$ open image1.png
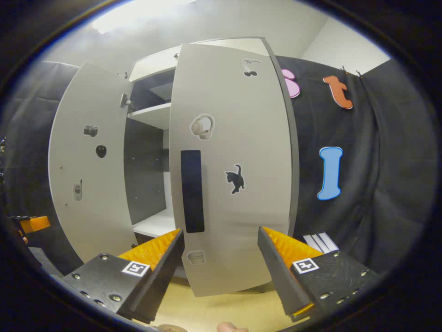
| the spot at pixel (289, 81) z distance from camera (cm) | 63.4 |
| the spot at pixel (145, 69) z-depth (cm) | 39.7 |
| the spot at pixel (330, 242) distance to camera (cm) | 38.1 |
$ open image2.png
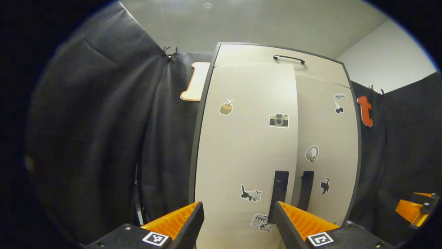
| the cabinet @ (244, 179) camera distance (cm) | 28.5 |
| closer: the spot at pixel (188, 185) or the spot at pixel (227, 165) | spot at pixel (227, 165) |
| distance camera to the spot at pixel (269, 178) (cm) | 27.0 |
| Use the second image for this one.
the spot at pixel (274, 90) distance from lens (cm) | 32.8 |
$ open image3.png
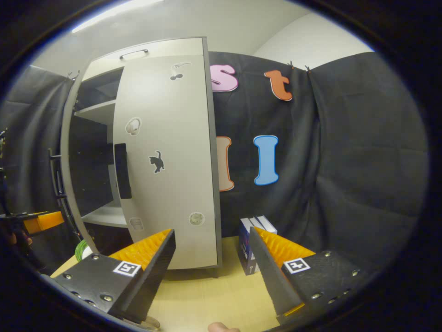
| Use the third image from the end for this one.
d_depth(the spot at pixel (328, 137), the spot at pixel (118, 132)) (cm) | 23.6 |
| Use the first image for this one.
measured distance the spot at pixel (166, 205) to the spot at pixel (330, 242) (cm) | 76.4 |
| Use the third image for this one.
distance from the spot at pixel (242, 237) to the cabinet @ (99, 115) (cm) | 85.0 |
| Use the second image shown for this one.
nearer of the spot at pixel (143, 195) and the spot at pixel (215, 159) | spot at pixel (215, 159) |
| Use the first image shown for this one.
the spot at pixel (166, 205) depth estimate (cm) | 66.8 |
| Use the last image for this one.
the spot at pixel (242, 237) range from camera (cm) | 59.1 |
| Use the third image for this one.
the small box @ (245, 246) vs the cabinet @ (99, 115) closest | cabinet |
